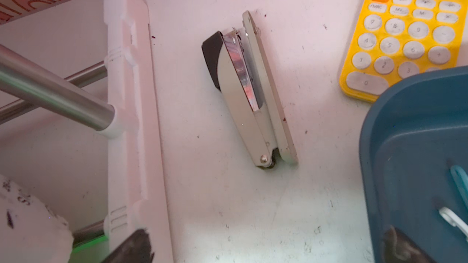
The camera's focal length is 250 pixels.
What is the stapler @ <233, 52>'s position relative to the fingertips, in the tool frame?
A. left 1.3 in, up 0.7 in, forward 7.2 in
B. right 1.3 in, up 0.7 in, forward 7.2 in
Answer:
A
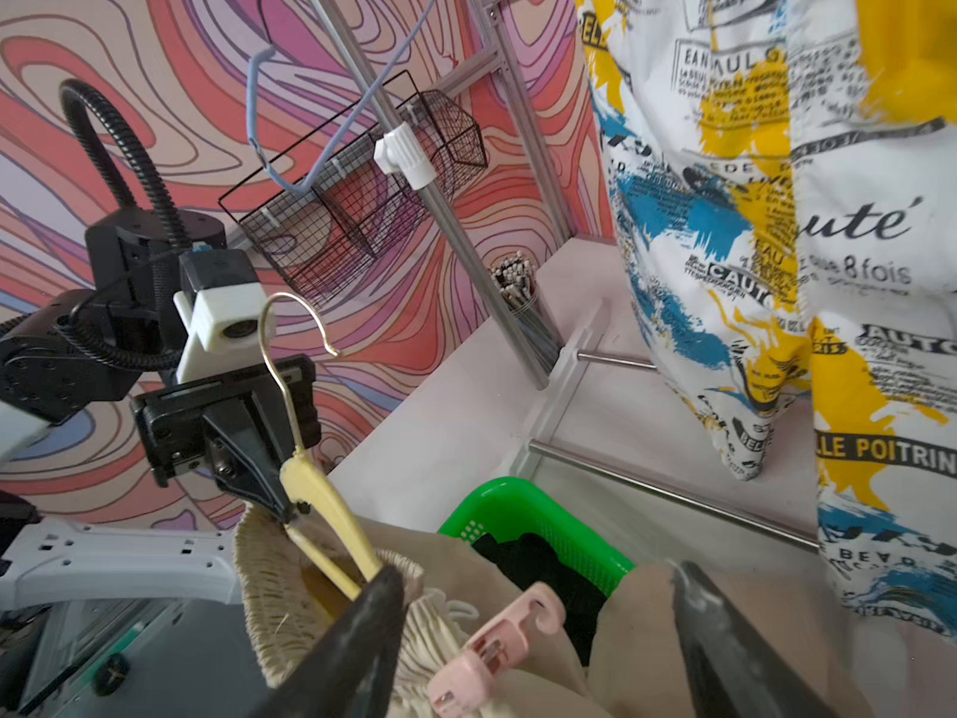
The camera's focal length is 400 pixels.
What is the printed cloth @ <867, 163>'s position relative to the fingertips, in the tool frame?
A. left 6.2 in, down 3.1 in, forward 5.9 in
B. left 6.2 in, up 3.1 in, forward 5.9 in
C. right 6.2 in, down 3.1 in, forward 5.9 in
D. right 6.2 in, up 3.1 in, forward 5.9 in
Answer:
D
